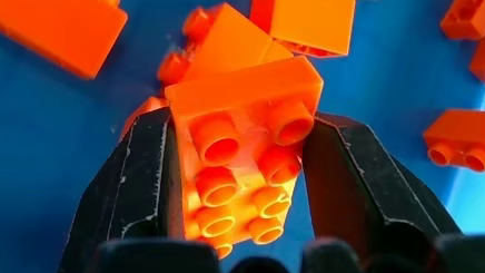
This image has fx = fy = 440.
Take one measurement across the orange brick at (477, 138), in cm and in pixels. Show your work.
True size ≈ 2.3 cm
Endpoints: (475, 169), (479, 111)
Size in the image = √((479 − 475)² + (169 − 111)²) = 58 px
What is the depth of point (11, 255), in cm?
12.3
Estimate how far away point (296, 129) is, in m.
0.10
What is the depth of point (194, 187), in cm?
11.2
